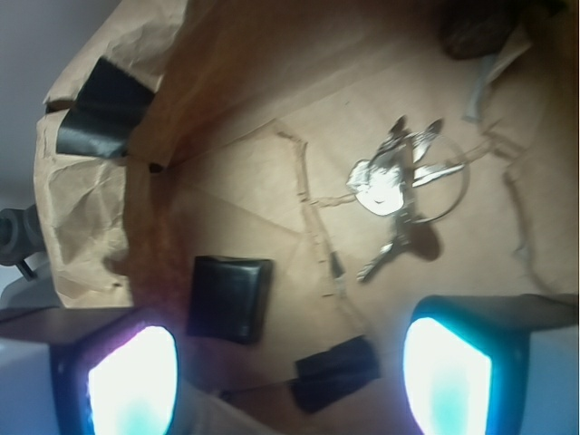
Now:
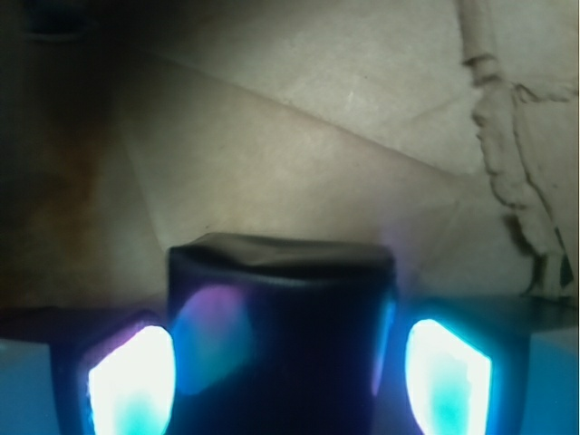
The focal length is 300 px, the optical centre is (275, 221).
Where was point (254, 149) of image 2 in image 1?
[227, 223]
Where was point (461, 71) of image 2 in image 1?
[297, 196]
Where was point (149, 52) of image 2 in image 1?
[187, 185]
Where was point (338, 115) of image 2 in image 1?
[257, 212]
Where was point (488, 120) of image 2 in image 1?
[306, 213]
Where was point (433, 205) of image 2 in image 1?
[289, 243]
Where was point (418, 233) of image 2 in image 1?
[285, 253]
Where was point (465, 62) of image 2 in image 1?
[298, 193]
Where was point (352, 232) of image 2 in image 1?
[262, 254]
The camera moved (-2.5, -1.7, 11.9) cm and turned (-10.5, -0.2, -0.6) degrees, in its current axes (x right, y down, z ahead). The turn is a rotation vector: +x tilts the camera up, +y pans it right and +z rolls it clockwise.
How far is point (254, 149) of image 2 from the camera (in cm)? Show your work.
Same point in image 1: (227, 223)
Lens distortion: small
Corrected for the turn = (227, 223) rotated by (10.5, 0.2, 0.6) degrees = (228, 167)
Shift in x = 228 - 254 = -26 px
Pixels from centre = 228 - 275 = -47 px
Depth = (focal length * move right - pixels from centre * move ahead) / shift = (300 * (-2.5) - (-47) * 11.9) / (-26) = (-750 - (-559.3)) / (-26) = -190.7 / (-26) = 7.3 cm
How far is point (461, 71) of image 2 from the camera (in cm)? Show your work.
Same point in image 1: (297, 196)
Lens distortion: too large to triangulate
Estimated depth ~ 6.0 cm
